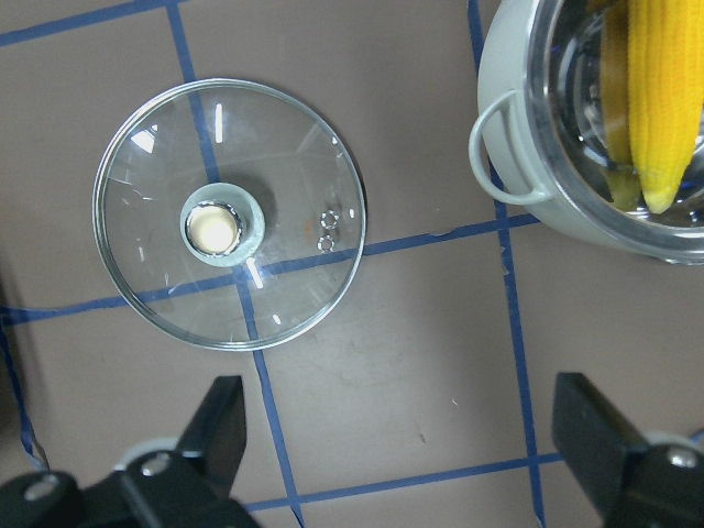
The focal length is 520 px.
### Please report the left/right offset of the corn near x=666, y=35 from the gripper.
18.6 centimetres right

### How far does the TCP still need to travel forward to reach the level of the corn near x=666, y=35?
approx. 21.9 centimetres

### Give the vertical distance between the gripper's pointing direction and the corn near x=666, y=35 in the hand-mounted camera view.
14.8 centimetres up

